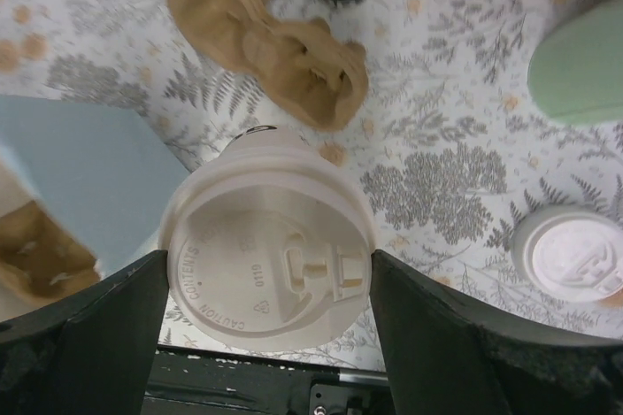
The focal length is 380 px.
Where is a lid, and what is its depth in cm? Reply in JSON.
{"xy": [574, 257], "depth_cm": 36.1}
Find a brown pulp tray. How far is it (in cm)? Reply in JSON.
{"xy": [306, 67], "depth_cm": 39.9}
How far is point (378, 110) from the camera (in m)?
0.409
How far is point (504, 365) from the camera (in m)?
0.061
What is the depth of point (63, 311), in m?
0.086
